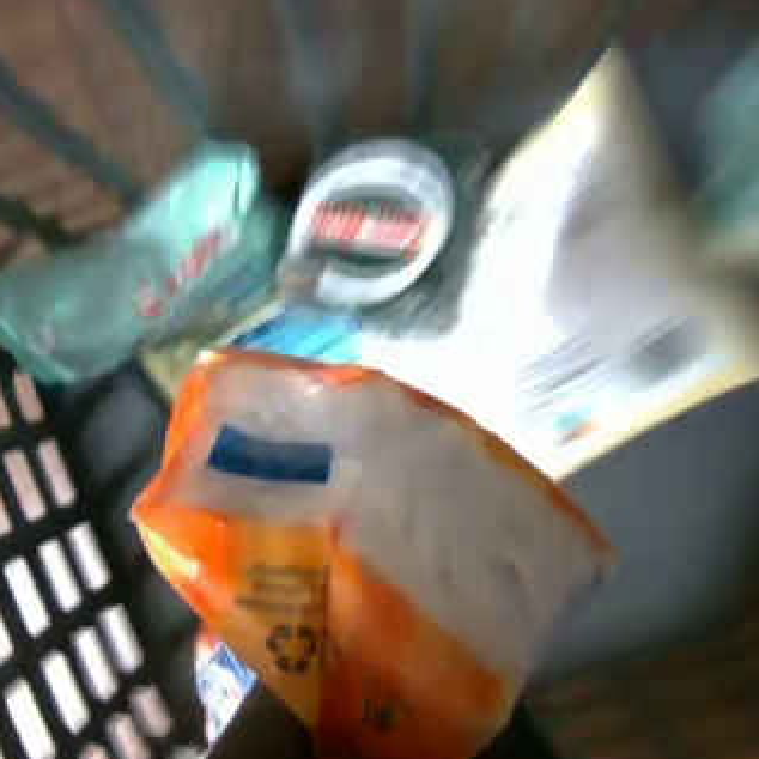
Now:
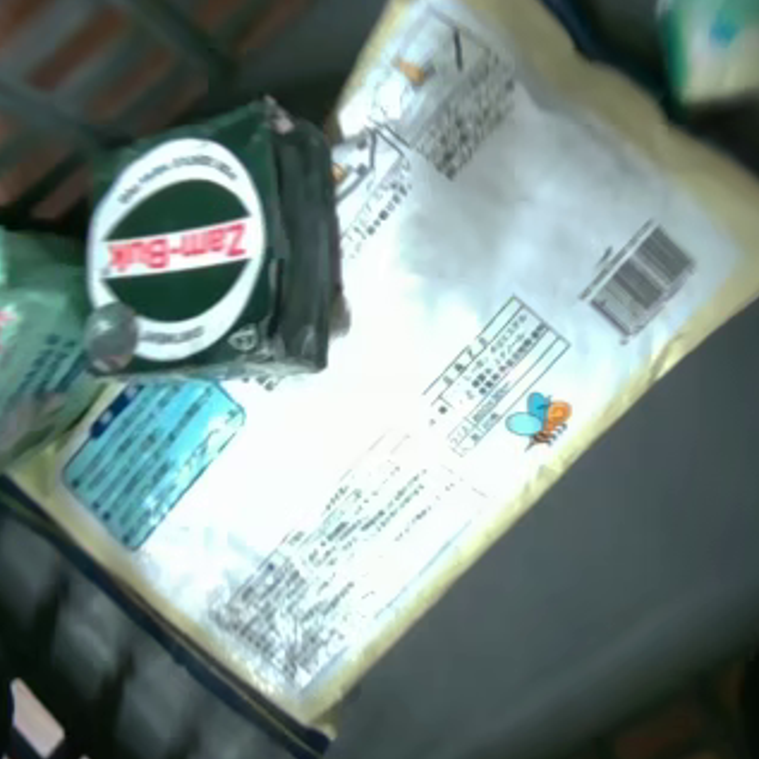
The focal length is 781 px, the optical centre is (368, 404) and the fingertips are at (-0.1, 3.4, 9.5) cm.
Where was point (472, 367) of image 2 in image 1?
[543, 372]
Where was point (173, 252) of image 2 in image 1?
[364, 233]
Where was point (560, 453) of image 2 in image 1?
[579, 454]
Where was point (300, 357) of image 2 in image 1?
[431, 327]
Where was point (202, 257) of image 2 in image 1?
[384, 242]
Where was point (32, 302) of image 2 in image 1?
[248, 234]
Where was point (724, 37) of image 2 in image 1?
[756, 218]
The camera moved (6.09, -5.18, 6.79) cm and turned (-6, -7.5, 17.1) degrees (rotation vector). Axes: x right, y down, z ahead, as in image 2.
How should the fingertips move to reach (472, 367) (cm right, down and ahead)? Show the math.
Match in image 1: (543, 372)
Lens distortion: small
Corrected for the turn = (543, 372) rotated by (6, 7.5, -17.1) degrees = (625, 219)
Parallax in x = 625 - 472 = 153 px
Pixels from centre = 625 - 368 = 257 px
Depth = (focal length * move right - pixels from centre * move ahead) / parallax = (781 * 6.09 - 257 * 6.79) / 153 = (4756.29 - 1745.03) / 153 = 3011.26 / 153 = 19.7 cm
Right of the camera = (x - centre x) * depth / focal length = (472 - 368) * 19.7 / 781 = 2.6 cm
Down from the camera = (y - centre y) * depth / focal length = (367 - 404) * 19.7 / 781 = -0.9 cm
Offset = (right, down, depth) - fingertips = (2.6, -0.9, 19.7) - (-0.1, 3.4, 9.5) = (2.7, -4.3, 10.2) cm
Is that point where the fingertips would close? no
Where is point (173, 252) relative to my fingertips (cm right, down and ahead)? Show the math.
Match in image 1: (364, 233)
Lens distortion: small
Corrected for the turn = (364, 233) rotated by (6, 7.5, -17.1) degrees = (402, 139)
Parallax in x = 402 - 173 = 229 px
Pixels from centre = 402 - 368 = 34 px
Depth = (focal length * move right - pixels from centre * move ahead) / parallax = (781 * 6.09 - 34 * 6.79) / 229 = (4756.29 - 230.86) / 229 = 4525.43 / 229 = 19.8 cm
Right of the camera = (x - centre x) * depth / focal length = (173 - 368) * 19.8 / 781 = -4.9 cm
Down from the camera = (y - centre y) * depth / focal length = (252 - 404) * 19.8 / 781 = -3.9 cm
Offset = (right, down, depth) - fingertips = (-4.9, -3.9, 19.8) - (-0.1, 3.4, 9.5) = (-4.8, -7.3, 10.3) cm
Is that point where the fingertips would close? no
